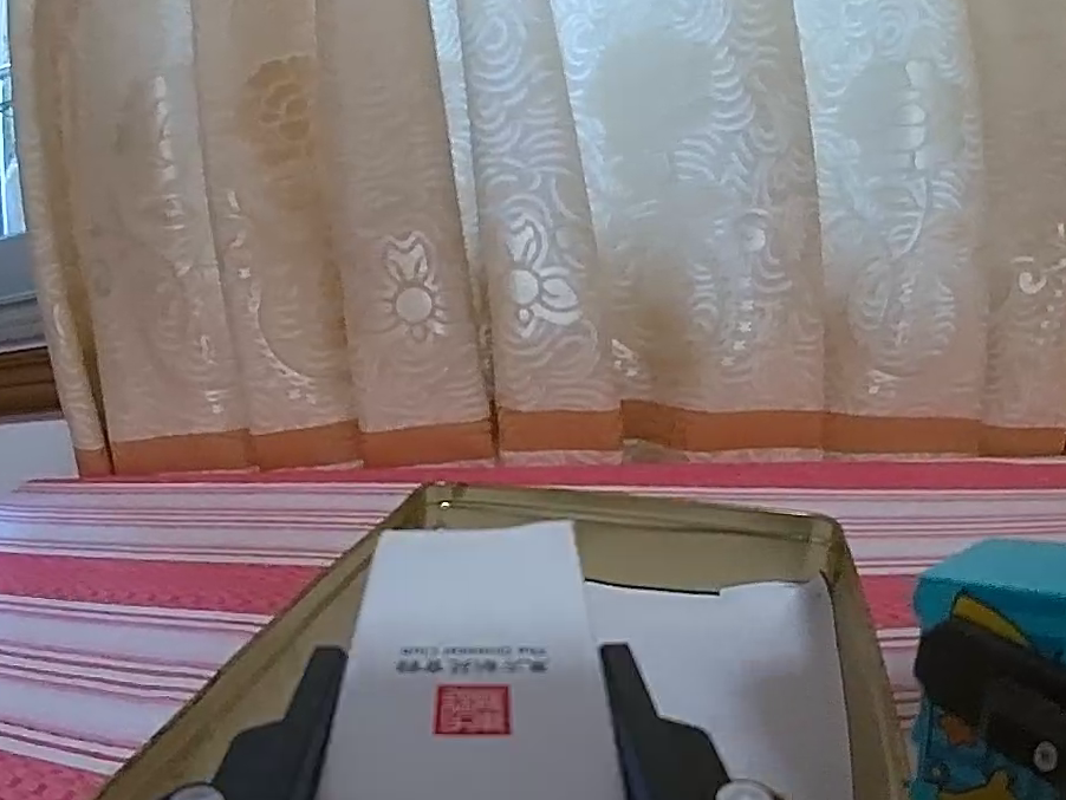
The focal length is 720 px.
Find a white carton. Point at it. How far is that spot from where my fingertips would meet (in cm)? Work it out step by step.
Where the fingertips would meet: pixel (469, 672), depth ≈ 13.1 cm
White carton: pixel (474, 776), depth ≈ 8.8 cm
Forward = object depth - fingertip depth = 8.8 - 13.1 = -4.3 cm
Right of the fingertips ≈ 0.1 cm
Down from the fingertips ≈ 0.3 cm
Total distance = √(forward² + right² + down²) = √((-4.3)² + 0.1² + 0.3²) = 4.3 cm
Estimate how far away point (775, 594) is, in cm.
30.4
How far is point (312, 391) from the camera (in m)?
0.504
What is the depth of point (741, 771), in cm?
21.6
